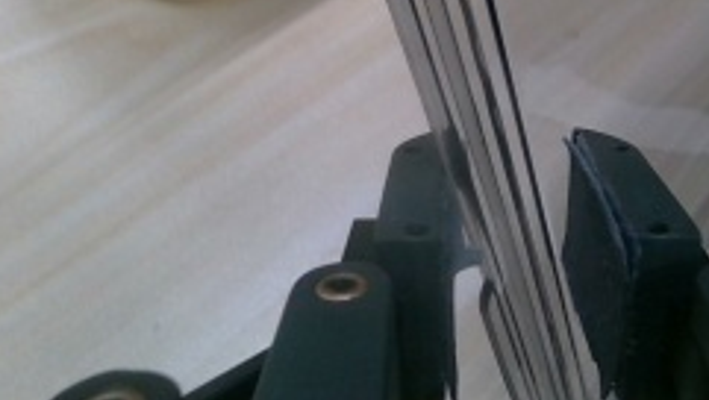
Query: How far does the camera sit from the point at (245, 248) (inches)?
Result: 7.6 in.
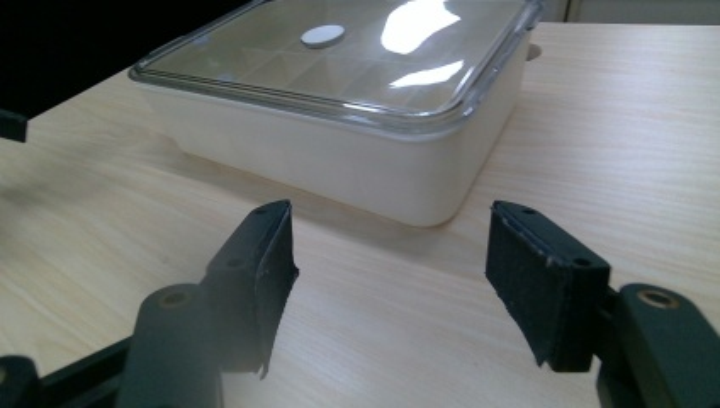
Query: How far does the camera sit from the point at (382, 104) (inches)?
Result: 7.8 in.
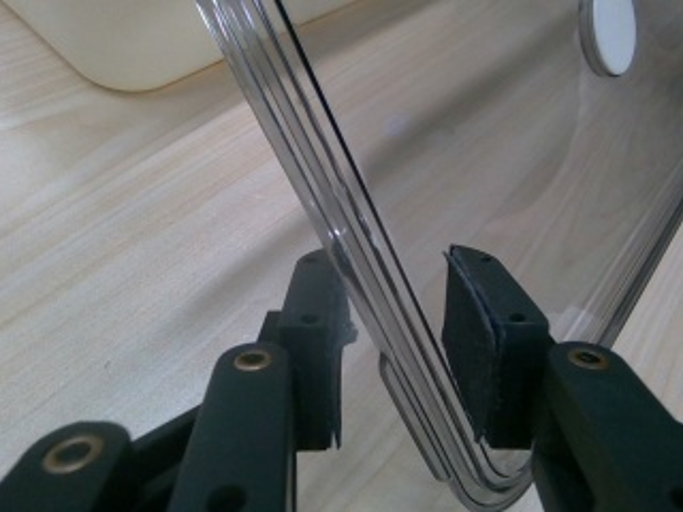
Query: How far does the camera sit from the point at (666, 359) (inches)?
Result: 7.2 in.
